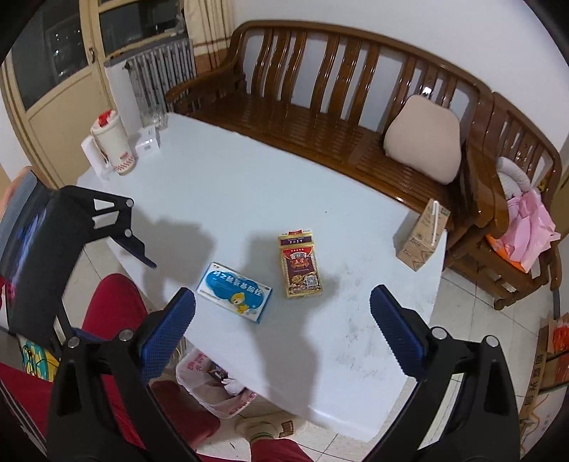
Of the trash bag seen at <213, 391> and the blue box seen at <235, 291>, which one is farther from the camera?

I'd go with the trash bag.

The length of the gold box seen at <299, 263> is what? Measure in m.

Estimated 0.105 m.

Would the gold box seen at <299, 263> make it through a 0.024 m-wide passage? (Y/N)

N.

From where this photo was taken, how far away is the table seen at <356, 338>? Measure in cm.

The depth is 30.2 cm.

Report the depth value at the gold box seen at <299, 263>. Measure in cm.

That's 35.7 cm.

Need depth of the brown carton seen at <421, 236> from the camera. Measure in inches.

12.7 in, roughly.

